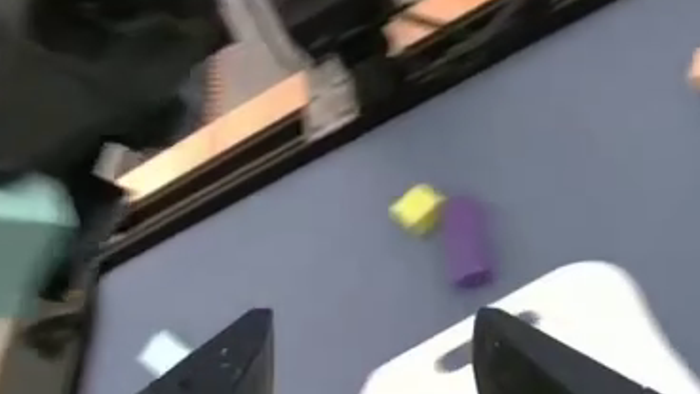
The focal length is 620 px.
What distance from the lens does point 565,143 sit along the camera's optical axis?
452 mm

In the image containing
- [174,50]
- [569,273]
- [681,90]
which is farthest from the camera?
[681,90]

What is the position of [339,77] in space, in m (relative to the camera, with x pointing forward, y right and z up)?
(0.623, -0.012, 0.118)

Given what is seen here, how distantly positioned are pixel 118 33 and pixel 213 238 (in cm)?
45.1

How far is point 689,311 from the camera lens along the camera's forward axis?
331mm

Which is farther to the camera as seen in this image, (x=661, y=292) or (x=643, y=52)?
(x=643, y=52)

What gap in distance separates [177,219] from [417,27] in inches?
12.27

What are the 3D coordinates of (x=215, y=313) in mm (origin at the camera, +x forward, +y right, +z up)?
(526, -118, -101)

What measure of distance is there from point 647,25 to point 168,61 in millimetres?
432

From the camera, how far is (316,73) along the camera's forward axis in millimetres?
665

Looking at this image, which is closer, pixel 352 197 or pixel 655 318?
pixel 655 318

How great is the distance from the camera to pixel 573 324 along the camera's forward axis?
0.311 m

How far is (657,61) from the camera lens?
0.459 m

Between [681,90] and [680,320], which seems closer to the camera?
[680,320]

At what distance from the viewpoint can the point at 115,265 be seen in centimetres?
66.0

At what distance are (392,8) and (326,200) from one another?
0.177 m

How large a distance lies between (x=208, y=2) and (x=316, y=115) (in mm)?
441

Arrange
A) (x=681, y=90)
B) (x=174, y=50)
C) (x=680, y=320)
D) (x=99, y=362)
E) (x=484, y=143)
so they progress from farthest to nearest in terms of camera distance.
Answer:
(x=99, y=362)
(x=484, y=143)
(x=681, y=90)
(x=680, y=320)
(x=174, y=50)

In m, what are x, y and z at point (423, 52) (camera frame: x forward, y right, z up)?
(0.592, 0.067, 0.134)

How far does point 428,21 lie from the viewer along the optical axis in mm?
626

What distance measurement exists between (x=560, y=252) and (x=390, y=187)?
163mm

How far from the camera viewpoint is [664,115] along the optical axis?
0.424 meters

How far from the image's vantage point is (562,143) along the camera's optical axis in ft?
1.487
